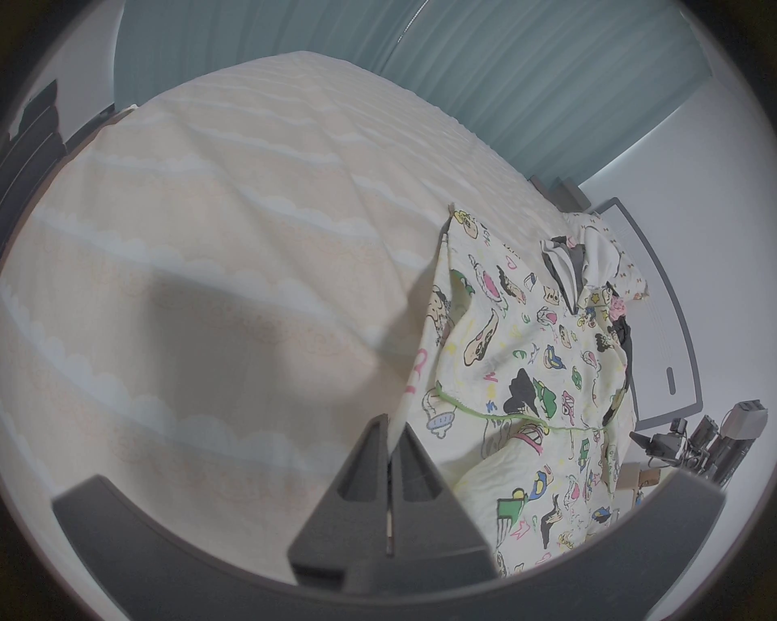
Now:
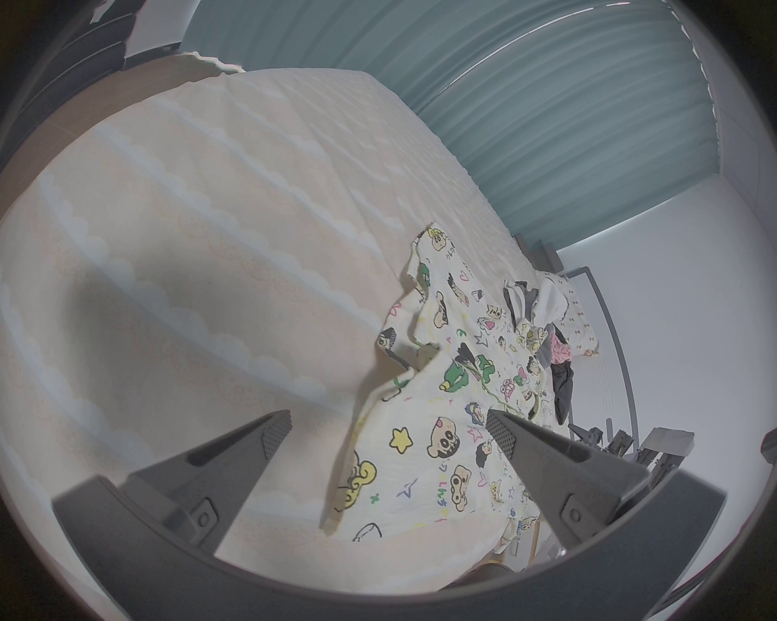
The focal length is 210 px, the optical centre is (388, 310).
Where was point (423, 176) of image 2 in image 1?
[400, 135]
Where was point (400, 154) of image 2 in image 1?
[358, 117]
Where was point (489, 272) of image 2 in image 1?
[522, 239]
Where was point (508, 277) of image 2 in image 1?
[542, 235]
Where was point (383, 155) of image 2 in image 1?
[328, 125]
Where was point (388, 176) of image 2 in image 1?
[337, 150]
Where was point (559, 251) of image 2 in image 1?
[581, 186]
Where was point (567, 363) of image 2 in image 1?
[622, 318]
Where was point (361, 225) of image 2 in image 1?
[281, 264]
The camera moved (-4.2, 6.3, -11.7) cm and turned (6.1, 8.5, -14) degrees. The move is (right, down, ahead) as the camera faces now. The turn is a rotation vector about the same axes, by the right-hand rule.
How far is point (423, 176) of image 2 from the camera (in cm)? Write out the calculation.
Same point in image 1: (400, 135)
Lens distortion: too large to triangulate
Estimated depth ≈ 44.3 cm
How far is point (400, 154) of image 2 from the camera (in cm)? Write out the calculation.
Same point in image 1: (358, 117)
Lens distortion: too large to triangulate
Estimated depth ≈ 40.0 cm
